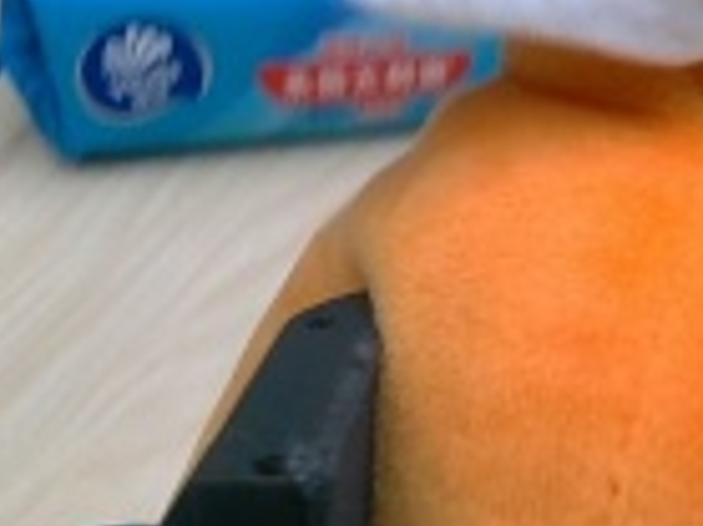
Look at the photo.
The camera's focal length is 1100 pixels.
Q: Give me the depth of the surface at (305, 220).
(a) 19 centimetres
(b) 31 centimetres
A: (b)
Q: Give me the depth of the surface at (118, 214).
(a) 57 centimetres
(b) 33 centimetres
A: (b)
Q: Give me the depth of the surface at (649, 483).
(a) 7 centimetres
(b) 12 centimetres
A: (a)
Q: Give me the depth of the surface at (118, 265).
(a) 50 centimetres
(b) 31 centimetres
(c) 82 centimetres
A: (b)
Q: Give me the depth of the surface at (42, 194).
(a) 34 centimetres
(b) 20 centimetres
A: (a)
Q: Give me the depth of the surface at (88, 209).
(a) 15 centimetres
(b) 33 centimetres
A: (b)
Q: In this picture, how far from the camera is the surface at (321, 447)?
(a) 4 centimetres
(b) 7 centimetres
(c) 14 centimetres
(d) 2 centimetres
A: (b)
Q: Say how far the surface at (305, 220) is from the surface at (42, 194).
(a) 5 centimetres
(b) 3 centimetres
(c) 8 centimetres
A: (c)
